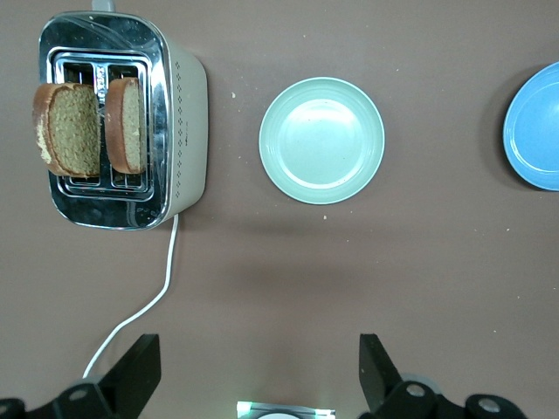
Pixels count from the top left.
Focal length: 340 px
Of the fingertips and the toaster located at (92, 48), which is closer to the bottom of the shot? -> the fingertips
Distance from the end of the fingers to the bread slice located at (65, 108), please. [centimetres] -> 34.9
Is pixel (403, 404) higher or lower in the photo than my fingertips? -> lower
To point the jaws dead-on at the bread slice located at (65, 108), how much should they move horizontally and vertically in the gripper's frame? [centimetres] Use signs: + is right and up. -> [-22.6, 15.8]
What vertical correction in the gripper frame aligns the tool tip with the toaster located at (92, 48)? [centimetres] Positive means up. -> 22.5
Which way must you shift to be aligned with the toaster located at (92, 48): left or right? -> left
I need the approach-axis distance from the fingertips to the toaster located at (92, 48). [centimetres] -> 22.6
